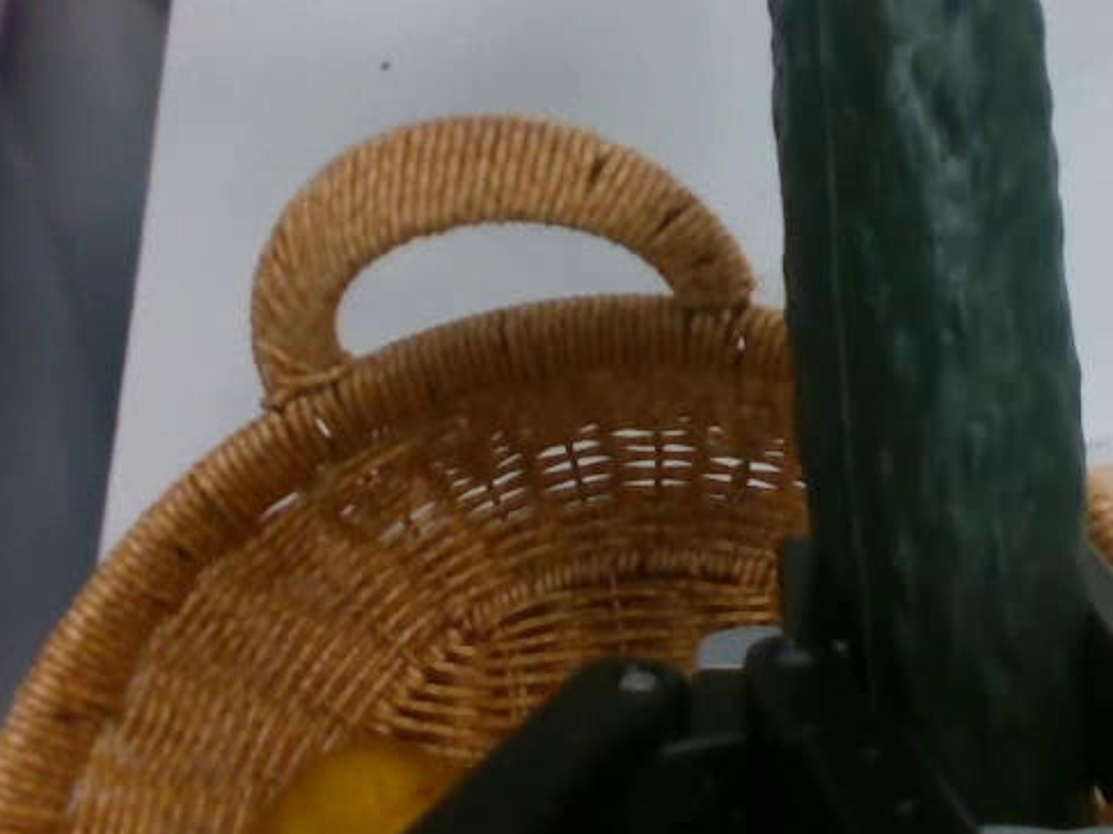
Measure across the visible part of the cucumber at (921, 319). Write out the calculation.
Physical span ~ 2.9 cm
Edge pixels: (790, 333), (1068, 305)
Span in the image = sqrt((1068 - 790)**2 + (333 - 305)**2) = 279 px
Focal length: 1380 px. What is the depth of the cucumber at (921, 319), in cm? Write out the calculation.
Distance = focal length * physical span / span in the image = 1380 * 2.9 / 279 = 14.3 cm
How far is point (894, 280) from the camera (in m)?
0.136
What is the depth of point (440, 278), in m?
0.404
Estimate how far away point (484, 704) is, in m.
0.344
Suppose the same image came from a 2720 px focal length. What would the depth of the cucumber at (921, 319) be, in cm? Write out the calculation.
Distance = focal length * physical span / span in the image = 2720 * 2.9 / 279 = 28.3 cm
